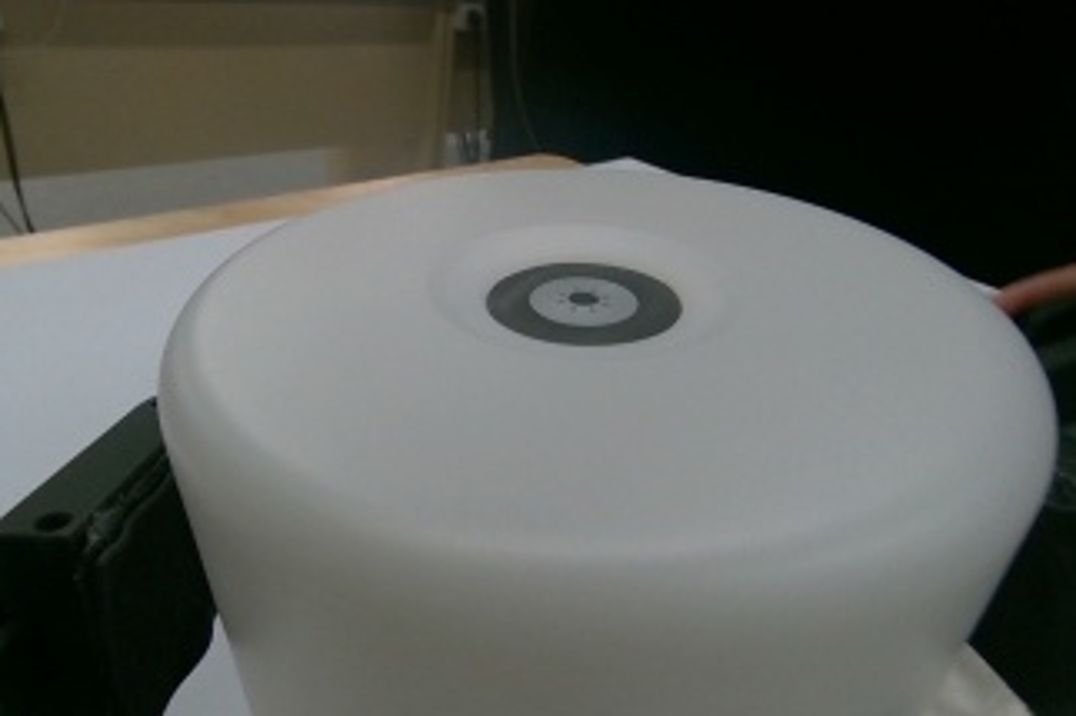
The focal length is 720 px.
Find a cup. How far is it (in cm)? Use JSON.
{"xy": [614, 501], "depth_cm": 5.1}
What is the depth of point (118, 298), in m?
0.34
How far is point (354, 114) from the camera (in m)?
1.80
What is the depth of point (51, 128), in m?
1.39
